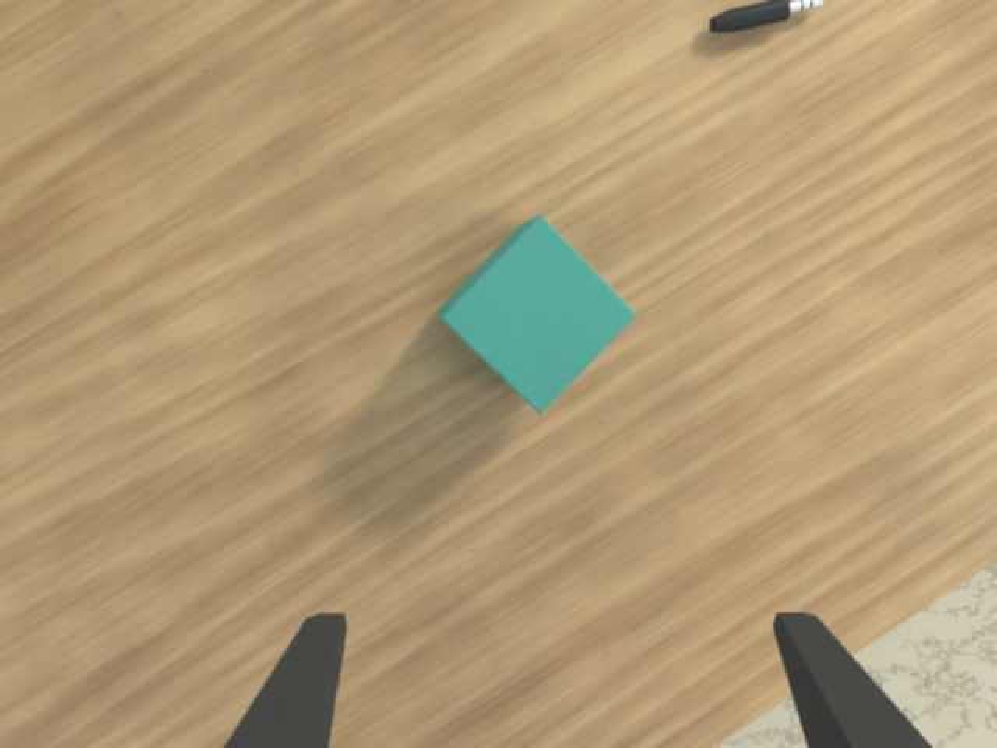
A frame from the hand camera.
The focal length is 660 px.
How far should you strafe to line up with pixel (x=823, y=600)? 12.5 centimetres right to line up with pixel (x=823, y=600).
What is the separation between the fingertips and the plug? 22.0 centimetres, roughly.
gripper to pixel (x=84, y=289): go left or go right? For pixel (x=84, y=289), it's left.
Distance between end-effector fingertips and the cube? Something like 10.4 centimetres.
Relative to my fingertips, how far to the side is pixel (x=22, y=460)? Just about 17.5 centimetres left.
Tell me whether the jaws would still fall short of pixel (x=22, y=460) once pushed 20 centimetres along their axis. No
What is the forward (approach-axis) distance from the jaw tips to pixel (x=84, y=289)? Close to 12.8 centimetres.
Given the gripper's current pointing direction, how far ahead of the fingertips is pixel (x=823, y=600)? Estimated 10.4 centimetres.
